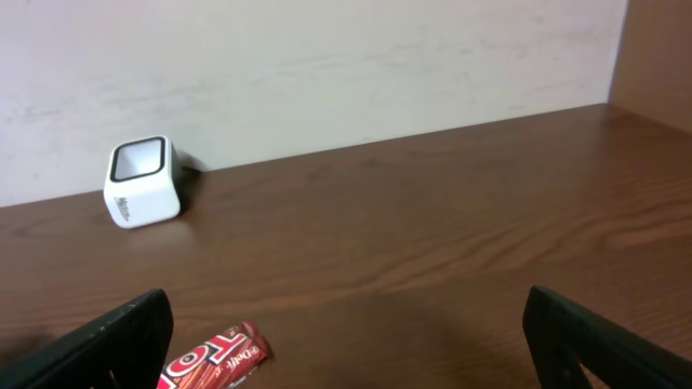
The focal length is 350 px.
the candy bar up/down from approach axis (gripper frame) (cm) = down 14.6
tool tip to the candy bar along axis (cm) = 10.4
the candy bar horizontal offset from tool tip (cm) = left 9.0
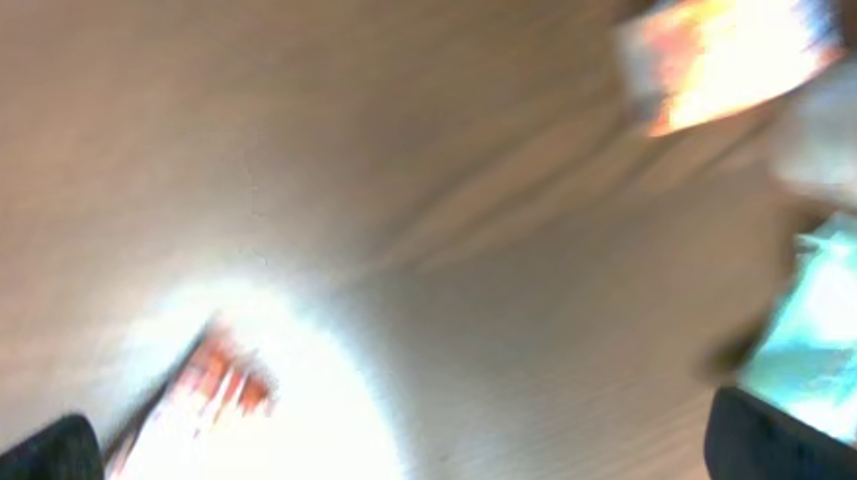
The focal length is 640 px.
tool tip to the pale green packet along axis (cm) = 19.1
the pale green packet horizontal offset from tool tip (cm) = right 22.8
